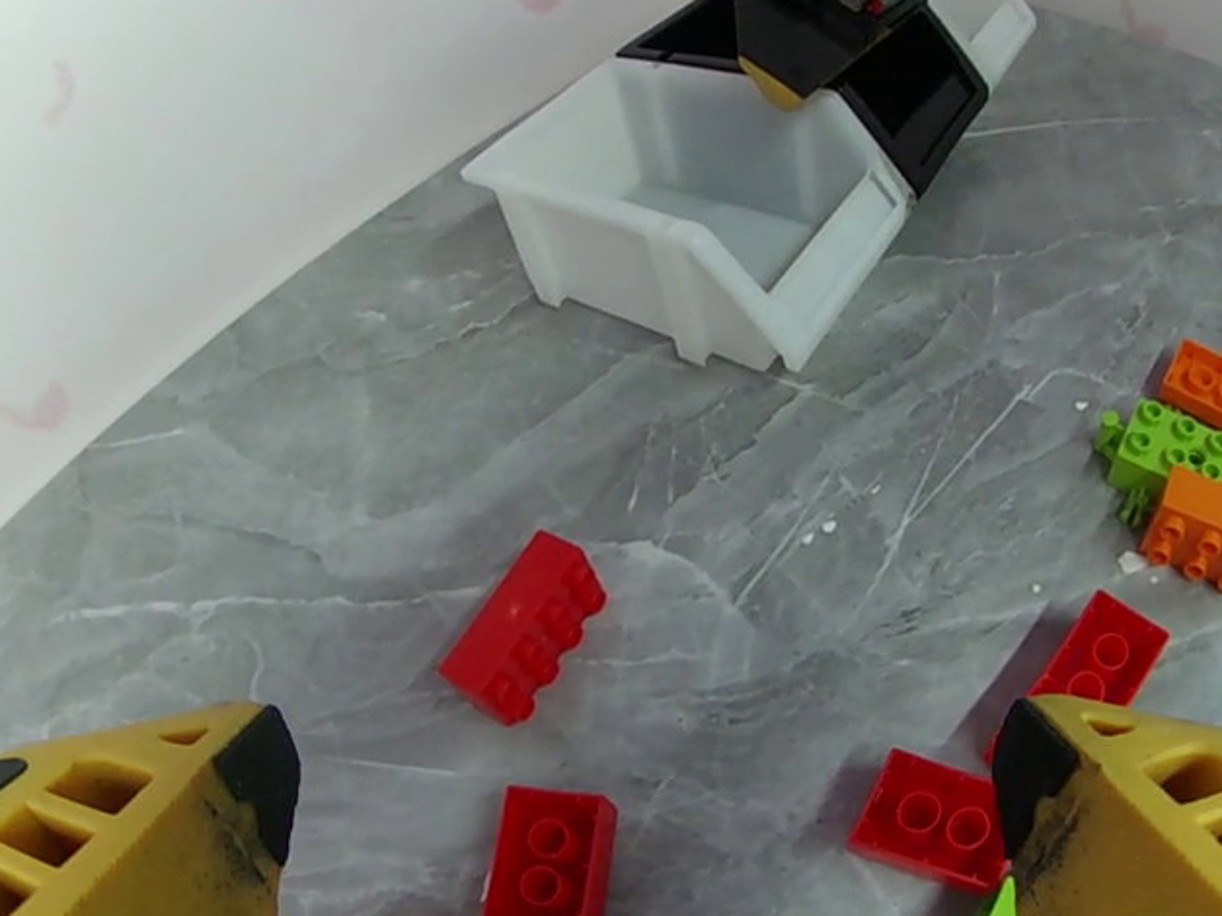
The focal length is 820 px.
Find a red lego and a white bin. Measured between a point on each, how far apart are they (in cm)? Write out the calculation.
Red lego: pixel (529, 622), depth ~ 26.1 cm
White bin: pixel (708, 191), depth ~ 44.2 cm
Offset in the image plane ~ 19.3 cm
Depth offset = 44.2 - 26.1 = 18.1 cm
Distance = sqrt(offset in the image plane**2 + depth offset**2) = sqrt(19.3**2 + 18.1**2) = 26.5 cm
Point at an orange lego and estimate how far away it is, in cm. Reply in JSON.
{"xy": [1211, 529], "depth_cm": 22.2}
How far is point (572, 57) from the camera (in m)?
0.625
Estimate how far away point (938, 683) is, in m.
0.243
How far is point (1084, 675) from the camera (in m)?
0.210
